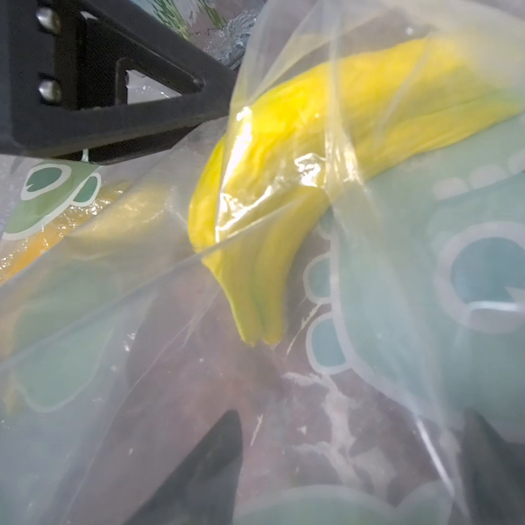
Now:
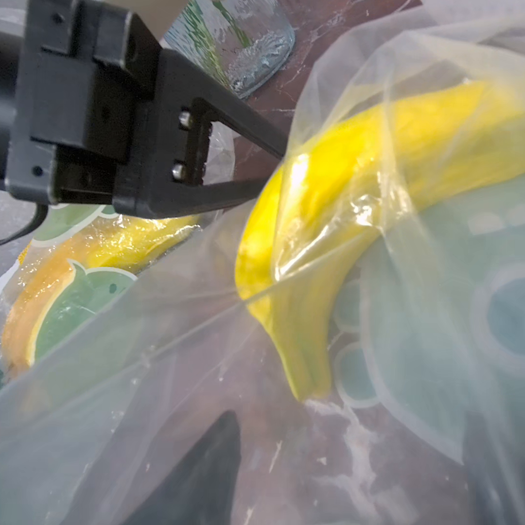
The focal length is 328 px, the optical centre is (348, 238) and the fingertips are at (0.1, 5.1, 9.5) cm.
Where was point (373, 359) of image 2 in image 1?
[343, 327]
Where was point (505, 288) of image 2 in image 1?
[468, 248]
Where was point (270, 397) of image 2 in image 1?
[250, 373]
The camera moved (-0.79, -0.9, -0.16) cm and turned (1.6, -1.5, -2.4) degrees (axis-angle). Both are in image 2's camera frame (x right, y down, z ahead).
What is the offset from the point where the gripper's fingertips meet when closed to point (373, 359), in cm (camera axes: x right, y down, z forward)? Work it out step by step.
Same point in image 1: (343, 327)
Lens distortion: small, but non-square pixels can throw off triangulation
Estimated depth ≈ 14.6 cm
Right of the camera ≈ 1.1 cm
Down from the camera ≈ 5.0 cm
From the fingertips = (right, down, depth) - fingertips = (1.1, 5.0, 14.6) - (0.1, 5.1, 9.5) = (1.0, -0.1, 5.1) cm
Would the fingertips close on that exact spot? no
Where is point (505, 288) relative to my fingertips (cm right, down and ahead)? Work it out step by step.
Same point in image 1: (468, 248)
Lens distortion: small, but non-square pixels can throw off triangulation
Estimated depth ≈ 12.7 cm
Right of the camera = (x - centre x) · depth / focal length = (505 - 348) · 12.7 / 328 = 6.1 cm
Down from the camera = (y - centre y) · depth / focal length = (288 - 238) · 12.7 / 328 = 1.9 cm
From the fingertips = (right, down, depth) - fingertips = (6.1, 1.9, 12.7) - (0.1, 5.1, 9.5) = (6.0, -3.2, 3.2) cm
Would the fingertips close on that exact spot? no
